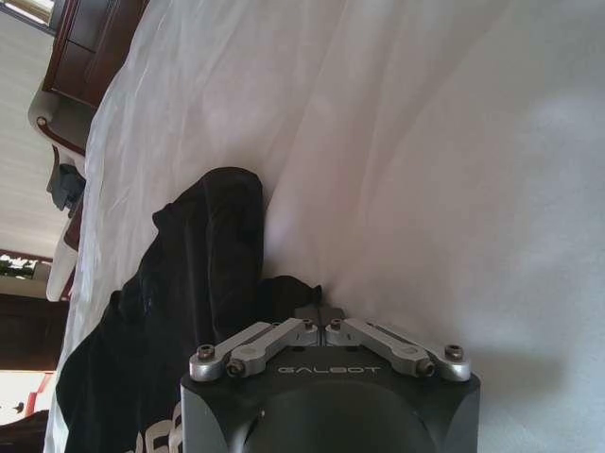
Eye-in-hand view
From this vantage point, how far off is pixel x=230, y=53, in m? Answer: Looks like 0.41 m.
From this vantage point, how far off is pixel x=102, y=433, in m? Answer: Looks like 0.38 m.
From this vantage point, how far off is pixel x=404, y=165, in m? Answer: Looks like 0.18 m.
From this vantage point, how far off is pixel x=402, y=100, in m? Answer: Looks like 0.20 m.
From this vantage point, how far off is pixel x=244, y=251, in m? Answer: Looks like 0.28 m.
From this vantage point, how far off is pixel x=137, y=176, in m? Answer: Looks like 0.60 m.
